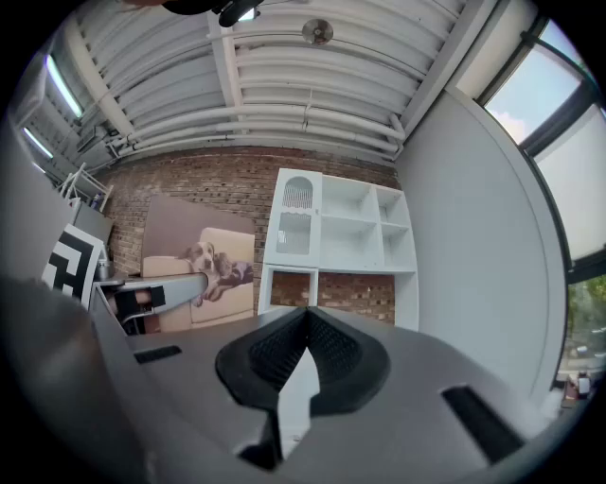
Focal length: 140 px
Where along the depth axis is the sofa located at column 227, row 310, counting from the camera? 17.5cm.
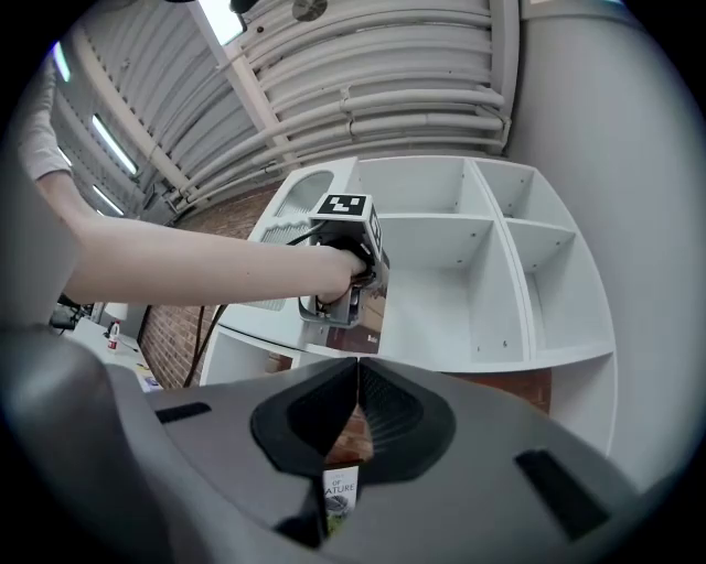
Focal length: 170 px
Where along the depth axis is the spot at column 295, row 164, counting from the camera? 120.6cm.
